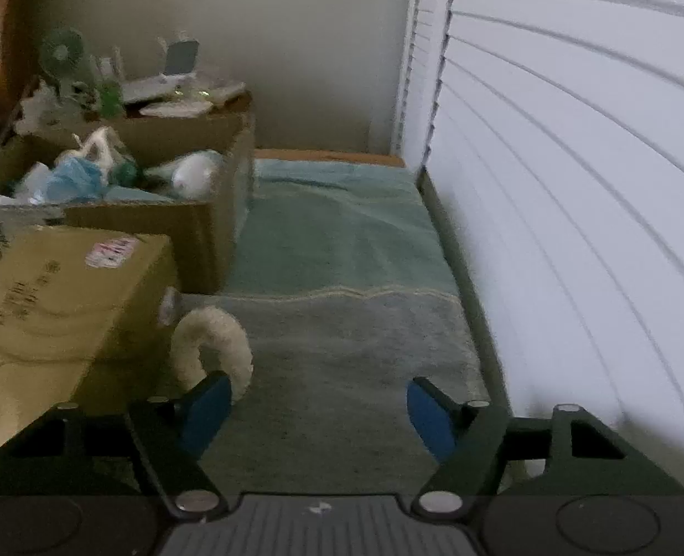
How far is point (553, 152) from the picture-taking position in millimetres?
175

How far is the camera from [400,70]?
0.798 m

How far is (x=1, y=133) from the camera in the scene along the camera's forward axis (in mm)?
633

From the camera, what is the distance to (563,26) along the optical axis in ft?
0.495

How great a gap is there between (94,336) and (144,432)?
0.078 m

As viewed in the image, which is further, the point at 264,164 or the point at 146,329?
the point at 264,164

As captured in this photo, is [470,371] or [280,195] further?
[280,195]

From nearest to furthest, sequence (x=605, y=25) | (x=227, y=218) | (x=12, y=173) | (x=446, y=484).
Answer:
(x=446, y=484)
(x=605, y=25)
(x=227, y=218)
(x=12, y=173)

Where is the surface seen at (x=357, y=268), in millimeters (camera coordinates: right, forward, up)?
(10, 260, 6)

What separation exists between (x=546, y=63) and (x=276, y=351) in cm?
20.5

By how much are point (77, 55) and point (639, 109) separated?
2.760ft

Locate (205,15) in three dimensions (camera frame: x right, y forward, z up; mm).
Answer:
(-290, 731, 575)

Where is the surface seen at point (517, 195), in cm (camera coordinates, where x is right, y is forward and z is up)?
(10.0, 21.6, 4.7)

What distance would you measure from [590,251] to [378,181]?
240mm

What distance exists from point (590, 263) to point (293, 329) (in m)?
0.148

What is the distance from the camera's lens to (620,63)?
11.5cm

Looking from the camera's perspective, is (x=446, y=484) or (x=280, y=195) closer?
(x=446, y=484)

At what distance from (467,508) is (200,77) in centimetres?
79.7

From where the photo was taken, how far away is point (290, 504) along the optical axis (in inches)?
2.06

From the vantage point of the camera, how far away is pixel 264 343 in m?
0.206

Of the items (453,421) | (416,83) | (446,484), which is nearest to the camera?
(446,484)

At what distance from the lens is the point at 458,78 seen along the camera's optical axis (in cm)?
32.3

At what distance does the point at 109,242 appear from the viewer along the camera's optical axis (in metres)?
0.173
